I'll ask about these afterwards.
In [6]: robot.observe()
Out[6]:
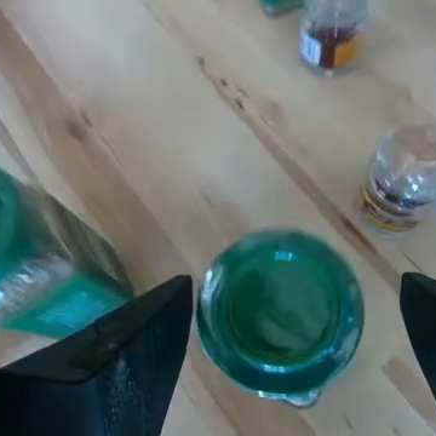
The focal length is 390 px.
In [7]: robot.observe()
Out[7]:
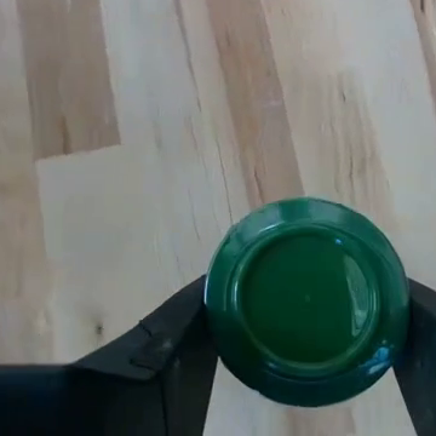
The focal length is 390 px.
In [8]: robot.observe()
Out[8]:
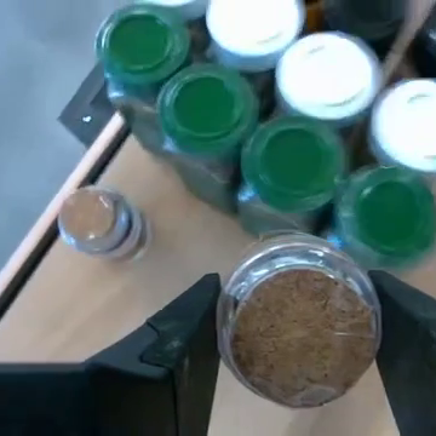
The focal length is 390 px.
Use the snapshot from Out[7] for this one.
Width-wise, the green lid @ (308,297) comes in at 0.042 meters.
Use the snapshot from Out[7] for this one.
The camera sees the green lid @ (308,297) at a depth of 0.080 meters.
